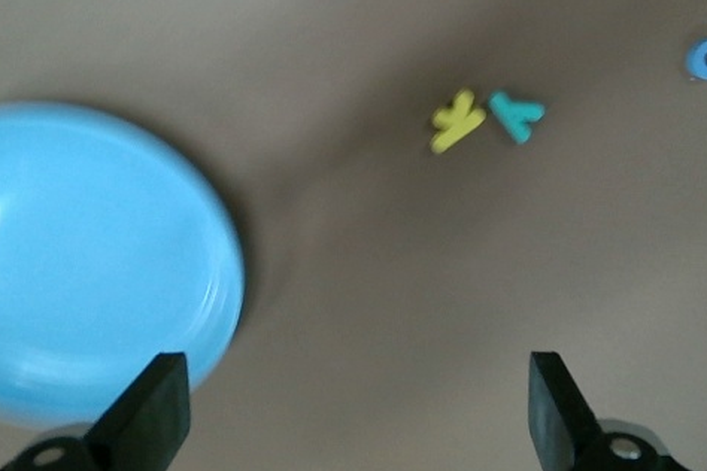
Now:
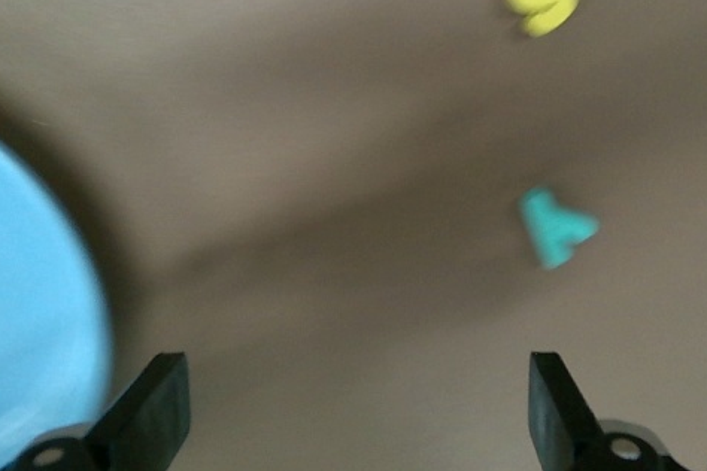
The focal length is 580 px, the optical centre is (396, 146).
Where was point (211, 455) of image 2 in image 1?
[320, 324]
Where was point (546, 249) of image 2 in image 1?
[515, 130]
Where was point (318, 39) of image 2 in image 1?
[321, 25]
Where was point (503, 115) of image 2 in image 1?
[458, 46]
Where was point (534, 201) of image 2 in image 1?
[496, 99]
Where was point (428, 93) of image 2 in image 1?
[403, 43]
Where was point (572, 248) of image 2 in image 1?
[531, 126]
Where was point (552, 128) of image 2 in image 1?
[495, 46]
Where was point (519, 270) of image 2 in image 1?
[499, 151]
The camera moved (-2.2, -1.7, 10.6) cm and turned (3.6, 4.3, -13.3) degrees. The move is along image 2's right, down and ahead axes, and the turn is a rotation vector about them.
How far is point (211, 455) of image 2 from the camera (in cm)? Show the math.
Match in image 1: (320, 324)
Lens distortion: small
Corrected for the turn = (320, 324) rotated by (-3.6, -4.3, 13.3) degrees = (229, 339)
Disparity in y = 339 − 455 = -116 px
Pixels from centre = 339 − 146 = 193 px
Depth = (focal length × move down − pixels from centre × move ahead) / disparity = (580 × (-1.7) − 193 × 10.6) / (-116) = (-986 − 2045.8) / (-116) = -3031.8 / (-116) = 26.1 cm
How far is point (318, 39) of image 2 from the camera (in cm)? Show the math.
Match in image 1: (321, 25)
Lens distortion: small
Corrected for the turn = (321, 25) rotated by (-3.6, -4.3, 13.3) degrees = (304, 42)
Disparity in x = 304 − 318 = -14 px
Pixels from centre = 304 − 396 = -92 px
Depth = (focal length × move right − pixels from centre × move ahead) / disparity = (580 × (-2.2) − (-92) × 10.6) / (-14) = (-1276 − (-975.2)) / (-14) = -300.8 / (-14) = 21.5 cm
